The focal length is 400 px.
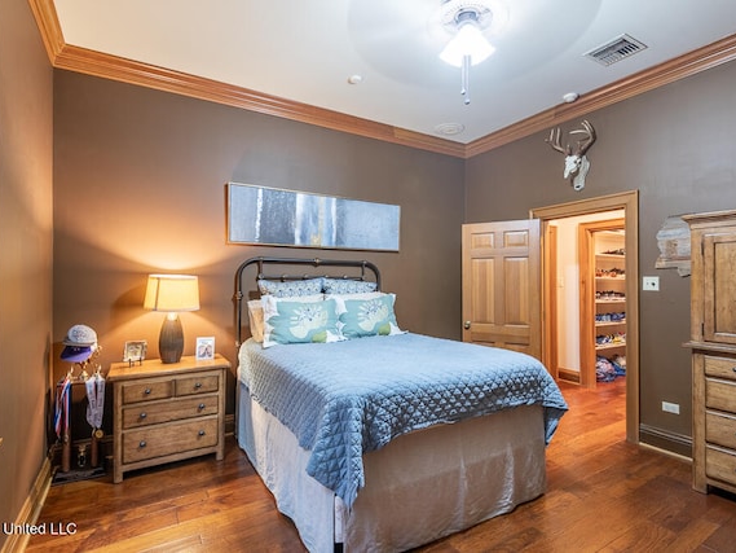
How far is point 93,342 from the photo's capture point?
2.70 meters

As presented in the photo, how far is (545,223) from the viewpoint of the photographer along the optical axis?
4.02m

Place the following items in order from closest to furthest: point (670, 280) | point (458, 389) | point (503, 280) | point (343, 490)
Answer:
point (343, 490), point (458, 389), point (670, 280), point (503, 280)

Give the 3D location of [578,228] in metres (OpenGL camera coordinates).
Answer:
(2.71, 0.61, -5.05)

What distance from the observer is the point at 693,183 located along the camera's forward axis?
9.40 feet

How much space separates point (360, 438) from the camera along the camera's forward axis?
64.9 inches

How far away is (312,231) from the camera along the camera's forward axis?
3.78 m

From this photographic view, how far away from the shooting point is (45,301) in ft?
8.65

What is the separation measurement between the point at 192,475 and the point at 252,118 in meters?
2.85

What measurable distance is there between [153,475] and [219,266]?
158cm

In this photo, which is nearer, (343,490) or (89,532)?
(343,490)

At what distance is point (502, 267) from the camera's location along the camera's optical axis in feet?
13.4

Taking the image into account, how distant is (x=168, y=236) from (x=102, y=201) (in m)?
0.49

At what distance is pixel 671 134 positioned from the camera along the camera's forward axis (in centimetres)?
300

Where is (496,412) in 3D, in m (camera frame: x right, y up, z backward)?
(0.70, -0.74, -2.16)

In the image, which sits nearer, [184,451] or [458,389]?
[458,389]

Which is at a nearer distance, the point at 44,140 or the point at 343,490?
the point at 343,490

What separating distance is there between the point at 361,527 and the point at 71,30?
11.2 feet

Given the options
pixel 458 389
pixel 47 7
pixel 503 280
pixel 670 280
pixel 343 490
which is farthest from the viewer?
pixel 503 280

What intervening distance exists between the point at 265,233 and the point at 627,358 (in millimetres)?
3225

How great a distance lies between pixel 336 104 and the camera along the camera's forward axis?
3.68m

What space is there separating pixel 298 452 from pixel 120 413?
131cm

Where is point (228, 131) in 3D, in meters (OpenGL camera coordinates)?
(-1.19, 1.24, -3.44)
